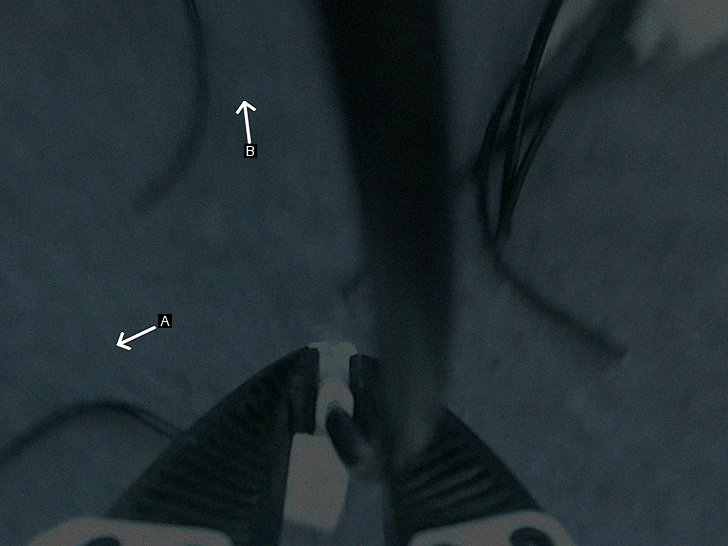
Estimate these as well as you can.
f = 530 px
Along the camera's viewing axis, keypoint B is 22 cm out.
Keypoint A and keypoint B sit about 13 cm from each other.
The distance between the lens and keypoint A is 25 cm.
